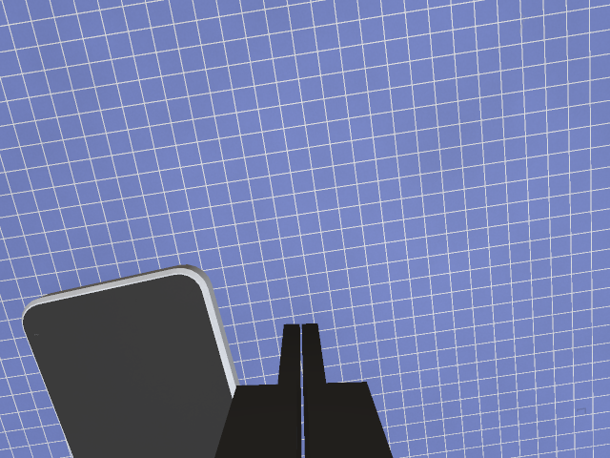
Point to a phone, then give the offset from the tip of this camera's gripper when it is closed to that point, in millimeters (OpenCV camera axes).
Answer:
(135, 364), offset (-64, 8, -5)

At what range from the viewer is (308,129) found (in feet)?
0.379

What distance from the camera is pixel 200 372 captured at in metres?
0.121

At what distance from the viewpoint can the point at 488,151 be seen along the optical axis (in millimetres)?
117

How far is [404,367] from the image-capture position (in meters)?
0.131

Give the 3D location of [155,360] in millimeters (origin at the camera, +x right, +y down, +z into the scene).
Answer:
(-58, 51, 120)

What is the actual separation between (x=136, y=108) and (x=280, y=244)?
2.87 inches

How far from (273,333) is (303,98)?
93mm

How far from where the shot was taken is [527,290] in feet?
0.414

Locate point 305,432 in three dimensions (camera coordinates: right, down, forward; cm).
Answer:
(0.0, 4.6, 7.0)

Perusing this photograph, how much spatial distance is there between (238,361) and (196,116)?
9.8 centimetres

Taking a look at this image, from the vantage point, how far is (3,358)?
5.04 inches

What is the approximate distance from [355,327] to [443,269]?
0.043 m

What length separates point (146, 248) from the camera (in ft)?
0.399

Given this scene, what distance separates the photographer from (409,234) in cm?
12.2
